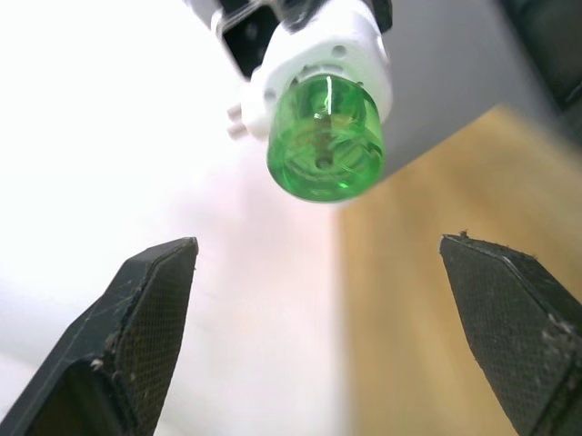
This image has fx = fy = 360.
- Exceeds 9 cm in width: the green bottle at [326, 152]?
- no
